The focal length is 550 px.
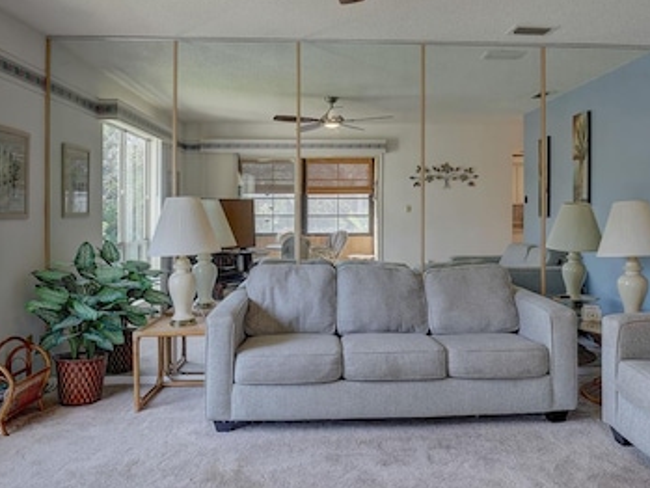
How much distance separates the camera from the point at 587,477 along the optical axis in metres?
2.48

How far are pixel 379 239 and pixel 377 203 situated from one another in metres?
0.50

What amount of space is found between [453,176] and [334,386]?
12.9ft

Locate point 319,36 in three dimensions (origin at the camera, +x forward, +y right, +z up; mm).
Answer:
(3825, -33, 1482)

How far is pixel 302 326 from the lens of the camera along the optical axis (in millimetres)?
3447

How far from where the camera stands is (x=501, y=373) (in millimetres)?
3012

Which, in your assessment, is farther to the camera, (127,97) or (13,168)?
(127,97)

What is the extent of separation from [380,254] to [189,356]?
2212mm

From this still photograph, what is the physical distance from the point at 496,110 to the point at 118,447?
15.1ft

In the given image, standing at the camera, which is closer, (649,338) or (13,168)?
(649,338)

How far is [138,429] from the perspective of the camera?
10.2 feet

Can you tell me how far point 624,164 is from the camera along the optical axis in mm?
4194

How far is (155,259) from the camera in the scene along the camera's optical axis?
5.44 meters

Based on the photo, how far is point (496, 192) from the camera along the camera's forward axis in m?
6.08

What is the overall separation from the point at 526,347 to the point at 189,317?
2.03 meters

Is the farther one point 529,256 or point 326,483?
point 529,256

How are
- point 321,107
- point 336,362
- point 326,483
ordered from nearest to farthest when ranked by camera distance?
point 326,483 → point 336,362 → point 321,107

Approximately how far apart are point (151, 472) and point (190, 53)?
9.44ft

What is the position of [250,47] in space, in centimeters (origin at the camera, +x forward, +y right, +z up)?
(398, -54, 145)

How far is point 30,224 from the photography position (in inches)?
146

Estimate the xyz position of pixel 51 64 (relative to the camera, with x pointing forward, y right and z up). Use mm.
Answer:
(3911, -1927, 1279)

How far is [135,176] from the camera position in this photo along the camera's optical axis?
513 cm

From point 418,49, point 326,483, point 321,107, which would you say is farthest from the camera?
point 321,107
